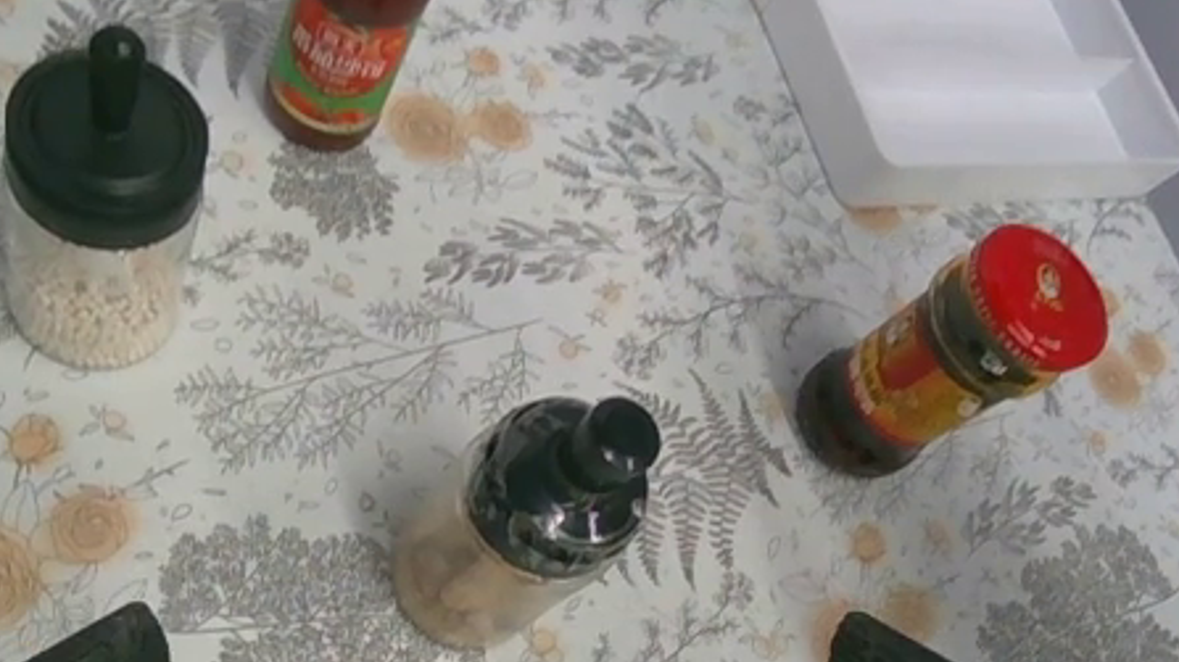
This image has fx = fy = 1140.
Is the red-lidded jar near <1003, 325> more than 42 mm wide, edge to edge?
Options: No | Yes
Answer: Yes
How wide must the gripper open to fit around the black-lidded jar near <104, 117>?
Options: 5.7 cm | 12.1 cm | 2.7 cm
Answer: 5.7 cm
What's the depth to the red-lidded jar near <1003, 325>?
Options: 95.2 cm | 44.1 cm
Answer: 44.1 cm
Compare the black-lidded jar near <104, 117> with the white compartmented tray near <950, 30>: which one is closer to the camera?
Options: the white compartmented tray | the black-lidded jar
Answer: the black-lidded jar
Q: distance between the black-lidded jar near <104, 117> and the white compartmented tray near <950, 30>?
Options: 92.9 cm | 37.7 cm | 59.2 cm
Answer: 59.2 cm
